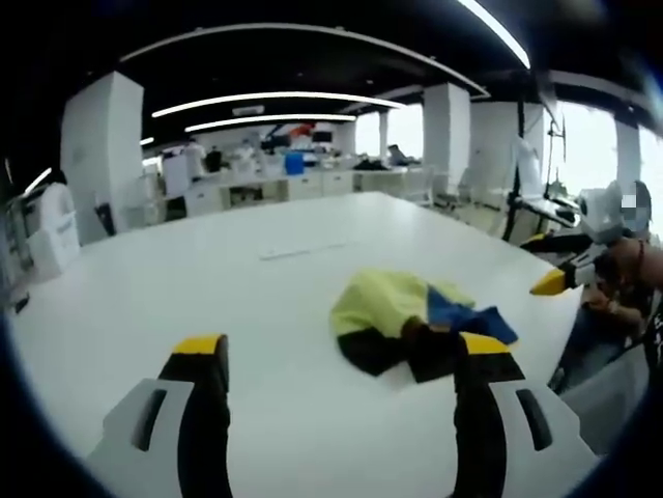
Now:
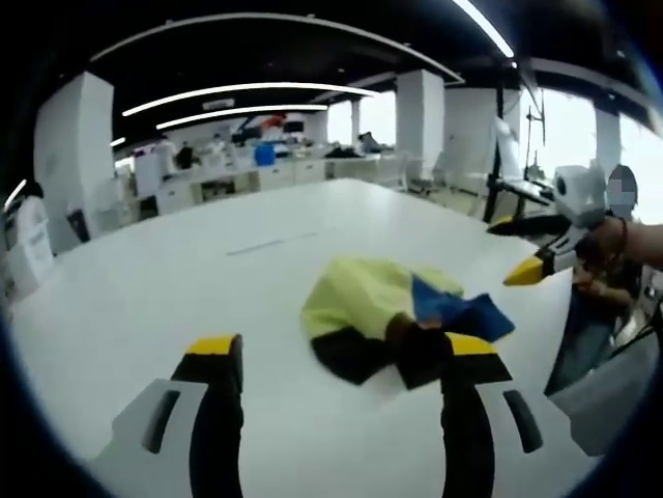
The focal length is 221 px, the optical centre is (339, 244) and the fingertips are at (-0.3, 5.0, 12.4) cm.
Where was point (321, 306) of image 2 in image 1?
[348, 309]
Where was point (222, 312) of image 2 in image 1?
[246, 314]
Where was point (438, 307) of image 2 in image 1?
[449, 315]
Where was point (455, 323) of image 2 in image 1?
[462, 329]
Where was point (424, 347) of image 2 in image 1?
[433, 348]
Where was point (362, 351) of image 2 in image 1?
[379, 350]
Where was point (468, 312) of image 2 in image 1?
[476, 321]
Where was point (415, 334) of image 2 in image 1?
[427, 335]
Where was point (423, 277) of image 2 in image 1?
[439, 289]
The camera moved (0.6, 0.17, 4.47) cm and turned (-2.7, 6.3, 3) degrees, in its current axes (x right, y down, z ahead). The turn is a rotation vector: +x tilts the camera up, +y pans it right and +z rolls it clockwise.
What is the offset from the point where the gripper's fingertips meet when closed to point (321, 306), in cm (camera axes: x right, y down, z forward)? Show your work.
Same point in image 1: (348, 309)
Lens distortion: small
Without the rotation = (348, 309) rotated by (2.7, -6.3, -3) degrees = (327, 298)
Parallax in y = 298 - 306 = -8 px, too small to triangulate
Depth by eye ≈ 26.9 cm
Right of the camera ≈ -2.3 cm
Down from the camera ≈ 7.8 cm
Offset = (right, down, depth) - fingertips = (-2.3, 7.8, 26.9) - (-0.3, 5.0, 12.4) = (-2.0, 2.8, 14.5) cm
Is that point where the fingertips would close? no
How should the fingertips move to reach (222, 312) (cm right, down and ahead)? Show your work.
Same point in image 1: (246, 314)
Lens distortion: too large to triangulate
Depth by eye ≈ 29.0 cm
Right of the camera ≈ -17.9 cm
Down from the camera ≈ 10.4 cm
Offset = (right, down, depth) - fingertips = (-17.9, 10.4, 29.0) - (-0.3, 5.0, 12.4) = (-17.6, 5.4, 16.6) cm
Is that point where the fingertips would close? no
